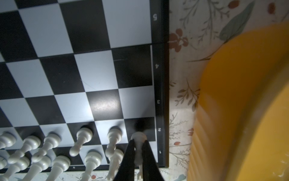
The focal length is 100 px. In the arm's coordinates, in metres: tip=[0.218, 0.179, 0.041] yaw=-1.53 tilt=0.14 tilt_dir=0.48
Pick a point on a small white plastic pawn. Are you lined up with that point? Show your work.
Small white plastic pawn: at (139, 136)
Spot straight below the gripper: (139, 131)
Offset right in the picture ≈ 0.000 m
Offset up in the picture ≈ 0.009 m (measured parallel to the ground, though from here the point appears below the landing spot)
Picture right, in the arm's axes = (cos(yaw), sin(yaw)) = (cos(-1.53), sin(-1.53)) = (0.041, -0.999)
Picture up, in the arm's axes = (-sin(yaw), cos(yaw)) = (0.999, 0.041)
Move = offset right × picture right + offset up × picture up = 0.000 × (0.041, -0.999) + 0.009 × (0.999, 0.041) = (0.009, 0.000) m
New position = tip + move = (0.218, 0.179) + (0.009, 0.000) = (0.227, 0.179) m
Length of the move = √(0.009² + 0.000²) = 0.009 m
Lined up (within 0.02 m)? 0.009 < 0.02, so yes
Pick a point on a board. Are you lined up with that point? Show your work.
Board: at (162, 78)
Spot straight below the gripper: (139, 131)
Offset right in the picture ≈ 0.020 m
Offset up in the picture ≈ 0.057 m
Picture right, in the arm's axes = (cos(yaw), sin(yaw)) = (cos(-1.53), sin(-1.53)) = (0.041, -0.999)
Picture up, in the arm's axes = (-sin(yaw), cos(yaw)) = (0.999, 0.041)
Move = offset right × picture right + offset up × picture up = 0.020 × (0.041, -0.999) + 0.057 × (0.999, 0.041) = (0.058, -0.018) m
New position = tip + move = (0.218, 0.179) + (0.058, -0.018) = (0.276, 0.161) m
Length of the move = √(0.058² + (-0.018)²) = 0.061 m
Lined up (within 0.02 m)? 0.061 ≥ 0.02, so no
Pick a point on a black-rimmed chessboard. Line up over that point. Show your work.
Black-rimmed chessboard: at (161, 62)
Spot straight below the gripper: (139, 131)
Offset right in the picture ≈ 0.018 m
Offset up in the picture ≈ 0.069 m
Picture right, in the arm's axes = (cos(yaw), sin(yaw)) = (cos(-1.53), sin(-1.53)) = (0.041, -0.999)
Picture up, in the arm's axes = (-sin(yaw), cos(yaw)) = (0.999, 0.041)
Move = offset right × picture right + offset up × picture up = 0.018 × (0.041, -0.999) + 0.069 × (0.999, 0.041) = (0.070, -0.015) m
New position = tip + move = (0.218, 0.179) + (0.070, -0.015) = (0.288, 0.164) m
Length of the move = √(0.070² + (-0.015)²) = 0.072 m
Lined up already (within 0.02 m)? 0.072 ≥ 0.02, so no
